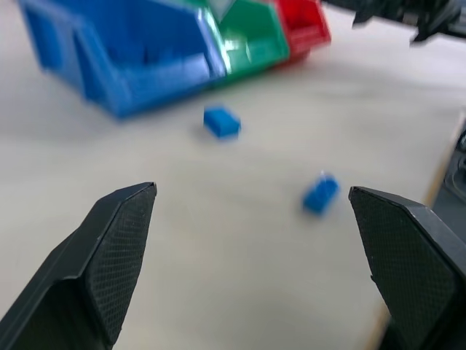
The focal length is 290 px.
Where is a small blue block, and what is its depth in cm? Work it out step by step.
Position in the image: (220, 122)
Endpoints: (212, 133), (229, 112)
Apparent size = √((229 - 212)² + (133 - 112)²) = 27 px
Actual size ≈ 2.5 cm
Depth = focal length × actual size / apparent size = 290 × 2.5 / 27 = 26.9 cm
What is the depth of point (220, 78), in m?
0.29
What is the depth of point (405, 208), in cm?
7.2
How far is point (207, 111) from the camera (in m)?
0.26
